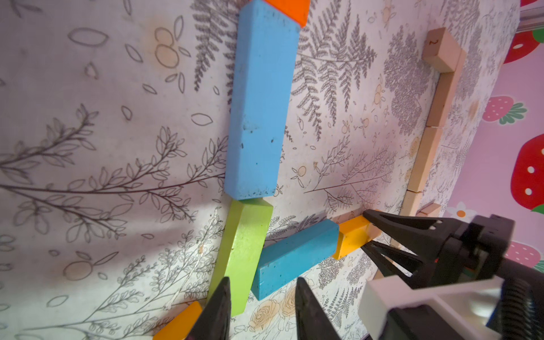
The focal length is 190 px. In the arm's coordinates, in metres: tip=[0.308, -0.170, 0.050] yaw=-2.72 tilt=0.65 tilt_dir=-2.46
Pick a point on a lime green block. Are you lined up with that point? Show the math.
Lime green block: at (244, 253)
Where the gripper would land if lowered straight down: (240, 255)
Gap right in the picture ≈ 0.003 m
Gap up in the picture ≈ 0.000 m
Picture right, in the arm's axes = (cos(yaw), sin(yaw)) = (cos(-2.72), sin(-2.72)) = (-0.912, -0.409)
Picture up, in the arm's axes = (-sin(yaw), cos(yaw)) = (0.409, -0.912)
Move = gap right · picture right + gap up · picture up = 0.003 · (-0.912, -0.409) + 0.000 · (0.409, -0.912) = (-0.003, -0.001) m
Target = tip + move = (0.308, -0.170) + (-0.003, -0.001) = (0.305, -0.171) m
Distance to move = √((-0.003)² + (-0.001)²) = 0.003 m
Lined up (within 0.02 m)? 0.003 < 0.02, so yes
